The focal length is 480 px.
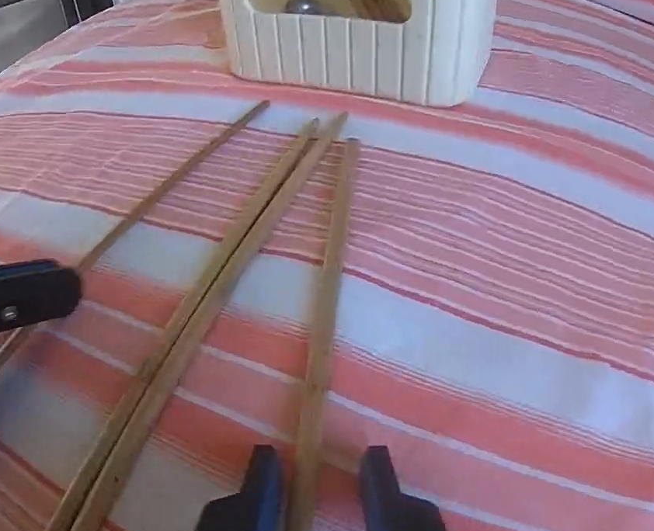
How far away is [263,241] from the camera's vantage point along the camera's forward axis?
0.180 metres

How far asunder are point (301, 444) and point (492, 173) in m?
0.151

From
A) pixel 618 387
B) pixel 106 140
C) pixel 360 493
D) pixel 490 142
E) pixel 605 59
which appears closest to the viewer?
pixel 360 493

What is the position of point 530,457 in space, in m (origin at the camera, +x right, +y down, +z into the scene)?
(0.059, 0.053, 0.119)

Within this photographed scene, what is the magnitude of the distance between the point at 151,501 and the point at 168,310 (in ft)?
0.226

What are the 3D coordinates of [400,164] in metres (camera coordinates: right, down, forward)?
(0.033, -0.047, 0.215)

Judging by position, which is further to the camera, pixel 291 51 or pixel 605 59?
pixel 605 59

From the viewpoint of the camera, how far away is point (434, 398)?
5.27 inches

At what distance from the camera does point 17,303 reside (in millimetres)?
134

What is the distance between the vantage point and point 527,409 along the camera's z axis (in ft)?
0.424

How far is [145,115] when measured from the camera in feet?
0.879

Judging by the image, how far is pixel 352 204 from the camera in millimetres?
195

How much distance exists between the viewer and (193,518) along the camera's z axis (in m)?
0.110

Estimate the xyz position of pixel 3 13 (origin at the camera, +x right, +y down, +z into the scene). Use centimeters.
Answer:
(-77.8, -66.1, 85.7)

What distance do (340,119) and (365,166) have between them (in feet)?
0.137

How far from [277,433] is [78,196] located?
164mm

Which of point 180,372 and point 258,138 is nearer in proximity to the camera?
point 180,372

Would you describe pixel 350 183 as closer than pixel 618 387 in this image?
No

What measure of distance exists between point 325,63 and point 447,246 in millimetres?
147

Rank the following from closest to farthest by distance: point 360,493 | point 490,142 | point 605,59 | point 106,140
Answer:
point 360,493 < point 490,142 < point 106,140 < point 605,59

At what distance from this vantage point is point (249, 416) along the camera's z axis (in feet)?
0.429

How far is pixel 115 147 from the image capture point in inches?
9.68

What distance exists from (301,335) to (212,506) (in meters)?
0.071
